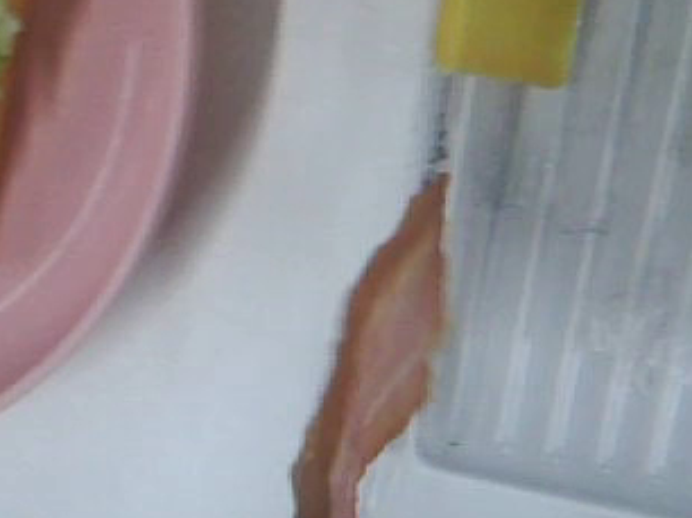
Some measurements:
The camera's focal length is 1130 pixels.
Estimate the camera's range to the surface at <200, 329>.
About 26.7 cm
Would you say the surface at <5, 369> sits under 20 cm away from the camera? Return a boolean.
False
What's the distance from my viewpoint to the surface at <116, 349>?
About 27.0 cm
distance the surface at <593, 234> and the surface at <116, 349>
About 11.4 cm
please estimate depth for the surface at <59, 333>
About 24.0 cm
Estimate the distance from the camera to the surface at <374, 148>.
About 25.4 cm
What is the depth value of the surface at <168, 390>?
About 27.1 cm
